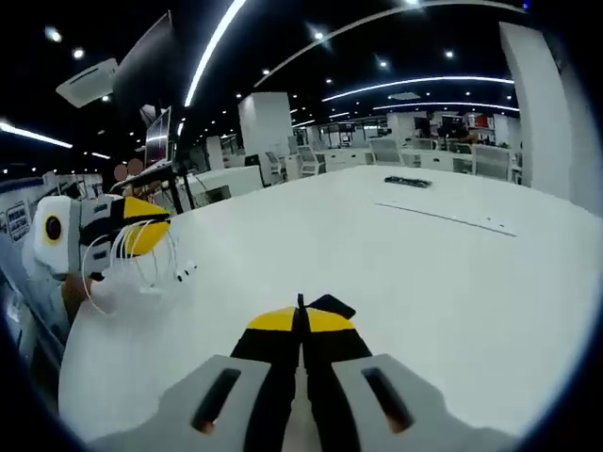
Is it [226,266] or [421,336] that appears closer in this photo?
[421,336]

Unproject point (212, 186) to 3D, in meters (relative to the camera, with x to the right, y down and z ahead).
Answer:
(-0.910, -0.383, 1.888)

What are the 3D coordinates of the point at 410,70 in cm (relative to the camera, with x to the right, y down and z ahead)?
(240.0, -335.9, 282.6)

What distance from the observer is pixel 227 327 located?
0.144 meters

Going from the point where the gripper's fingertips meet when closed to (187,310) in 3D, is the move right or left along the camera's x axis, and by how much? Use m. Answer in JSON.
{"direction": "left", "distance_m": 0.126}

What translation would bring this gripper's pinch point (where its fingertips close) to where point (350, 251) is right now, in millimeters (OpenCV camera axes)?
(50, -22, 104)

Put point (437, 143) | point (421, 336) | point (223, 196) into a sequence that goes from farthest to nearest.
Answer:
1. point (437, 143)
2. point (223, 196)
3. point (421, 336)

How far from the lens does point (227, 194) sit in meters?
2.072

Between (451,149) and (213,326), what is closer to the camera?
(213,326)

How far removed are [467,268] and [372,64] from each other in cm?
472.5

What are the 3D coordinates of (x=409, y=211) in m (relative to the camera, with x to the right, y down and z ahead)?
(0.199, -0.023, 0.322)

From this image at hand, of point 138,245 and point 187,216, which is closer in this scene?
point 138,245

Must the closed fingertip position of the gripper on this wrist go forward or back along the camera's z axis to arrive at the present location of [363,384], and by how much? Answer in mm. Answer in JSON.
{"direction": "back", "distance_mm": 79}

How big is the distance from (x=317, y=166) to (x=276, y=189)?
9.040 feet

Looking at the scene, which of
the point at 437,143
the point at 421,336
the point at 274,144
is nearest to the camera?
the point at 421,336

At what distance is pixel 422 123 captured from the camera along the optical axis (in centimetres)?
372.4

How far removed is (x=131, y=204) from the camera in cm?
13.0

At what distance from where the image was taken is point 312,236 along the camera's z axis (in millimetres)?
285

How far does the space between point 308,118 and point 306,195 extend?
18.793 feet

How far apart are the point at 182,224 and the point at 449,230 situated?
58.3cm

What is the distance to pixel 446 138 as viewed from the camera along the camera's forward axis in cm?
236.9

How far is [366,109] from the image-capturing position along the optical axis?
16.572 feet

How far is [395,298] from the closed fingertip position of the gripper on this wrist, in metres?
0.076

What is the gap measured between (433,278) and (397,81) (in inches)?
209.14

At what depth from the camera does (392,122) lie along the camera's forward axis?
4906 mm

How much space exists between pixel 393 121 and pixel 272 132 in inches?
140.74

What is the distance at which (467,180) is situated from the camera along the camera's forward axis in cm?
50.8
